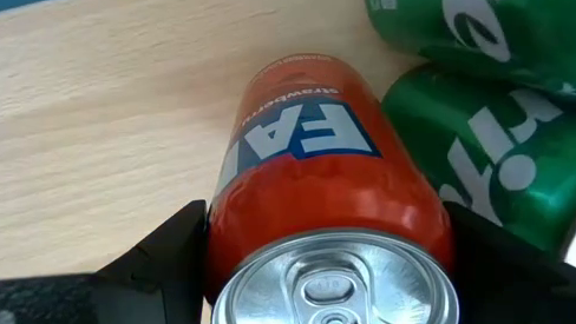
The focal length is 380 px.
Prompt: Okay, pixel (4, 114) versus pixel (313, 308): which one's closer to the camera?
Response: Pixel (313, 308) is in front.

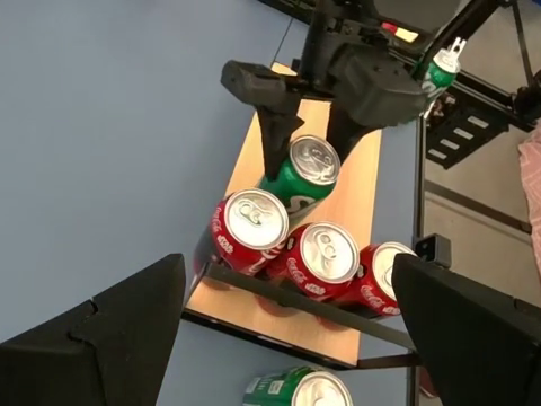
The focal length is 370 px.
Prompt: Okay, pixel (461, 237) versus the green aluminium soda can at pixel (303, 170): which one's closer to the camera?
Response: The green aluminium soda can at pixel (303, 170) is in front.

